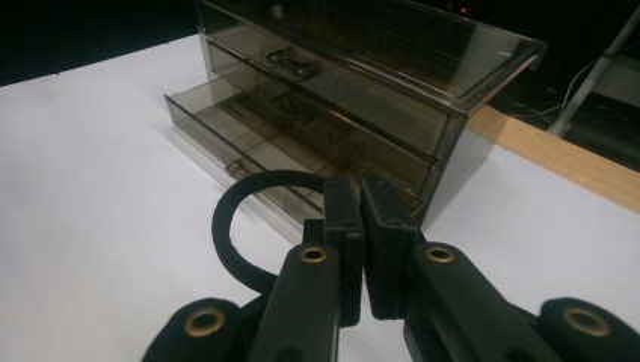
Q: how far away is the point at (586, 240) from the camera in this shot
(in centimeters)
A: 24.0
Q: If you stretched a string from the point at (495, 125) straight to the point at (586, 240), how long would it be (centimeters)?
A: 11.0
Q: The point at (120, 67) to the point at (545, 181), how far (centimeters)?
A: 45.3
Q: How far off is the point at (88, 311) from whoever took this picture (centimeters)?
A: 18.0
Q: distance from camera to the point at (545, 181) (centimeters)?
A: 28.4
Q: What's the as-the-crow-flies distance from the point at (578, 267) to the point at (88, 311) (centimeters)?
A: 30.9
